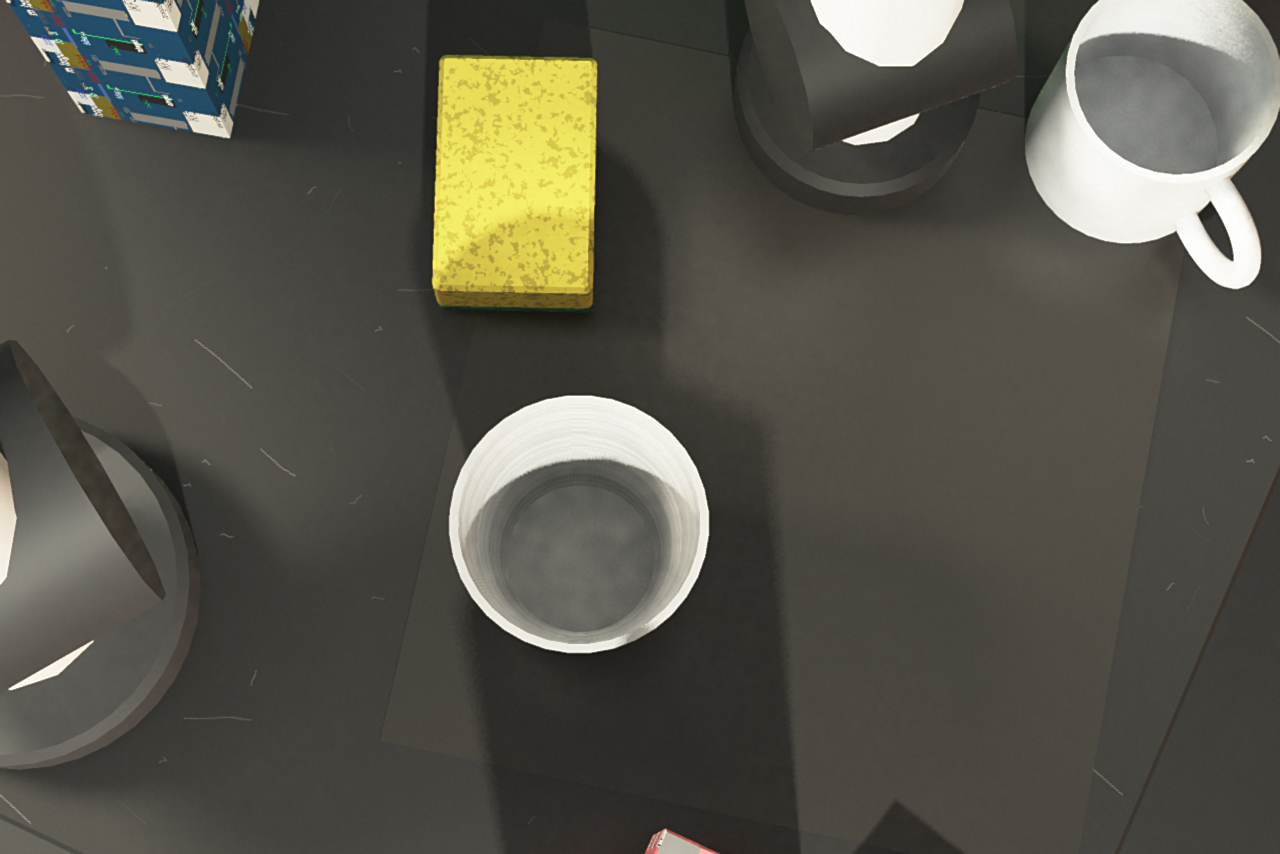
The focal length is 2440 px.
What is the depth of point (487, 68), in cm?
95.1
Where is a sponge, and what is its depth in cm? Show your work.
Location: (515, 183)
Opposite edges: (512, 310), (517, 56)
Apparent size = sqrt((517 - 512)^2 + (310 - 56)^2) = 254 px
Real size ≈ 9.9 cm
Depth = focal length * real size / apparent size = 2440 * 9.9 / 254 = 95.1 cm
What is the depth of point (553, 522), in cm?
95.1
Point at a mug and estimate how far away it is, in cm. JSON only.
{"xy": [1158, 119], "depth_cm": 98.5}
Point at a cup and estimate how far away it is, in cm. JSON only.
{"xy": [579, 524], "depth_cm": 95.1}
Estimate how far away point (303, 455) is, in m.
0.959
